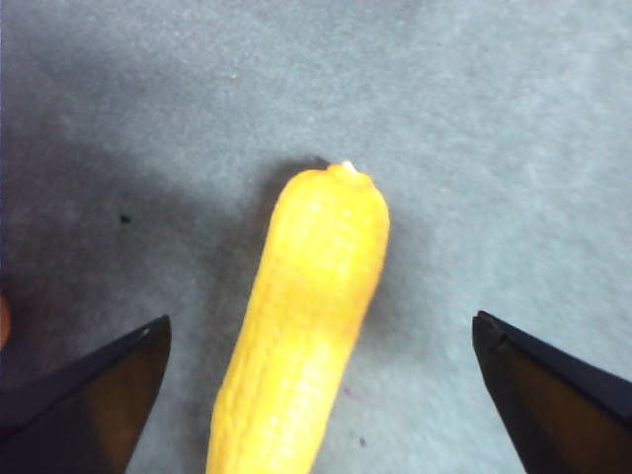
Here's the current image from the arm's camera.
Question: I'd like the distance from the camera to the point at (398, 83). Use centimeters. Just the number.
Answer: 18.7

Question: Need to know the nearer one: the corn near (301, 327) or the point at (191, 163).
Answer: corn near (301, 327)

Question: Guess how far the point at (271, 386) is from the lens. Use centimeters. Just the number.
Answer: 14.1

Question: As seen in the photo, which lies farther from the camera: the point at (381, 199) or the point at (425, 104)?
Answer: point at (425, 104)

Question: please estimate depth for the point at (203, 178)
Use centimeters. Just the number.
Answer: 18.4

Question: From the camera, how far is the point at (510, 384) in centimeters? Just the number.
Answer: 11.2

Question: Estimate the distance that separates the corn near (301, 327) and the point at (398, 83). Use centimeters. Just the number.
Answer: 11.0

